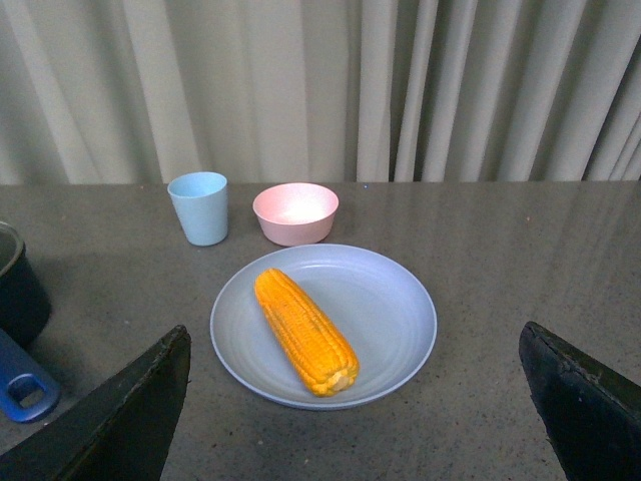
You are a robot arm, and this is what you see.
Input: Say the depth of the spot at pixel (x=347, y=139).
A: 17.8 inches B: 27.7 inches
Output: B
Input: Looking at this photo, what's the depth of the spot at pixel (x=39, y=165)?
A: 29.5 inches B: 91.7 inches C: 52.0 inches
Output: A
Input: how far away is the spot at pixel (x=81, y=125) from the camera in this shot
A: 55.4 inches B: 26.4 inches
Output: B
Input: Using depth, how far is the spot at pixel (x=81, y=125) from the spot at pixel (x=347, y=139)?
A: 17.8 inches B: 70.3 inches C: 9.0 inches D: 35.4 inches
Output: A
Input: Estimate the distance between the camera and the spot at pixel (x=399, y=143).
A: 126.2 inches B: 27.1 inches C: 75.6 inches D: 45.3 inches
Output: B
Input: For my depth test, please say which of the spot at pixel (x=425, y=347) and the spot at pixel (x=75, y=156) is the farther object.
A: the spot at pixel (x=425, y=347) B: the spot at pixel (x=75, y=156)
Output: B
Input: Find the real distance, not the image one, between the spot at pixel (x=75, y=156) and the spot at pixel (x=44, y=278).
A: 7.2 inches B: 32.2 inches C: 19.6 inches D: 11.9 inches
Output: D
